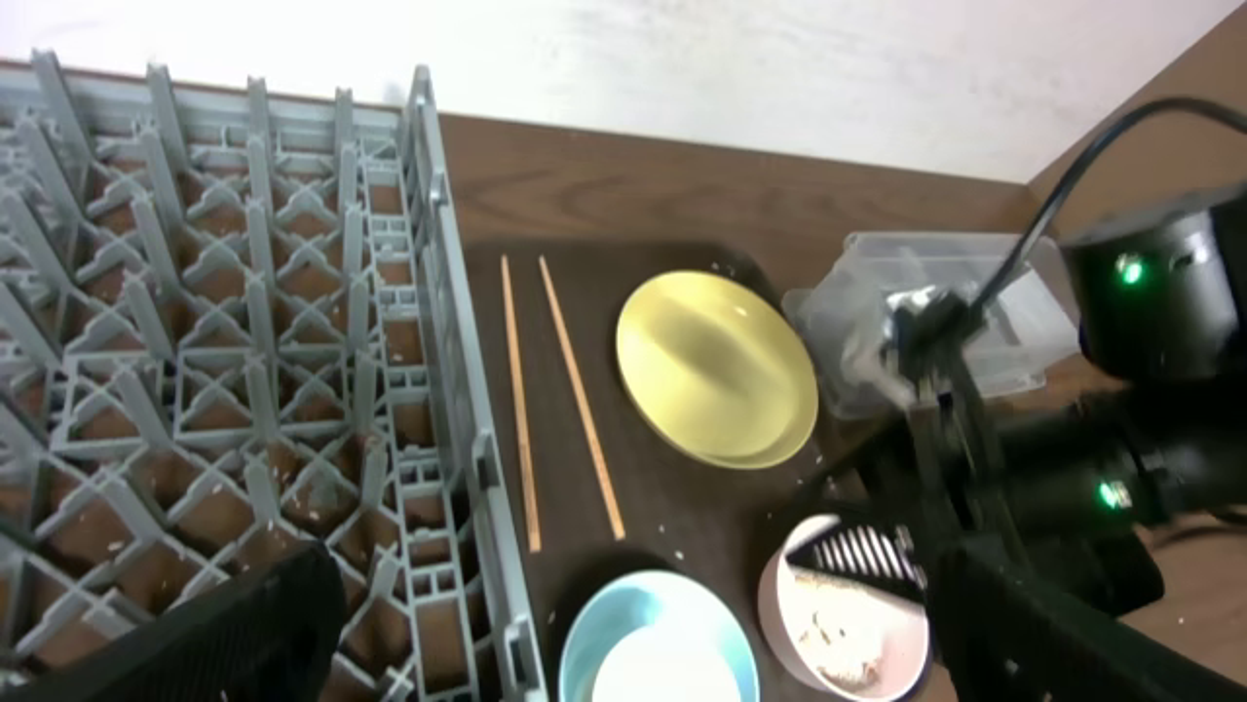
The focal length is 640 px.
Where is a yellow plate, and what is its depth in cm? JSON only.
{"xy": [716, 369], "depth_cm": 53.9}
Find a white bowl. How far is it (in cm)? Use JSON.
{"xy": [782, 642], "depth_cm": 40.9}
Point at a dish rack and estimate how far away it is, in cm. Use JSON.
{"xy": [244, 400], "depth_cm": 37.7}
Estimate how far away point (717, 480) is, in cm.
48.5
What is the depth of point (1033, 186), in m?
0.974
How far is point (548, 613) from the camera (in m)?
0.388
